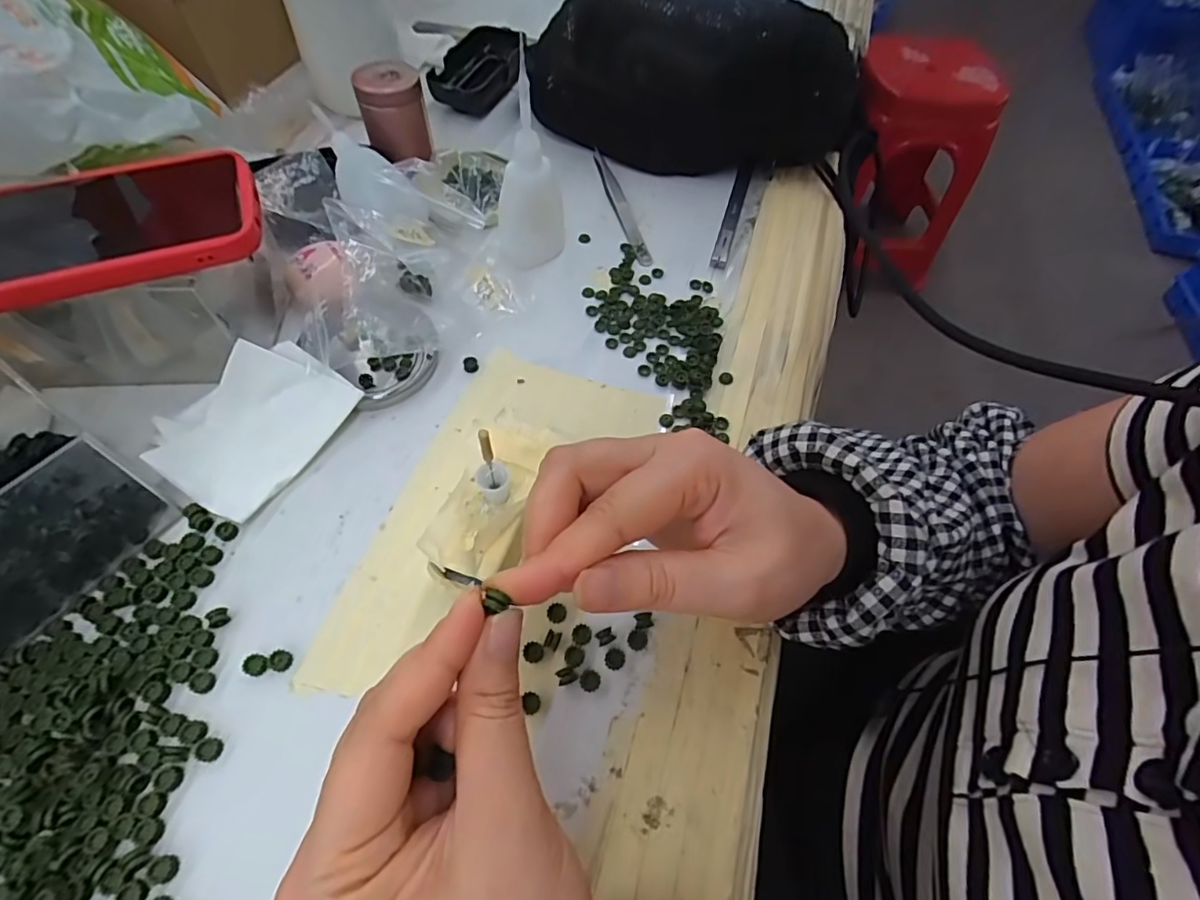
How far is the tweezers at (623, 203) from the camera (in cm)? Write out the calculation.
Opposite edges: (596, 151), (648, 266)
Real size across the line of sight: about 9.4 cm
Apparent size = sqrt((648 - 596)^2 + (266 - 151)^2) = 126 px
Focal length: about 550 px
Depth = focal length * real size / apparent size = 550 * 9.4 / 126 = 41.0 cm
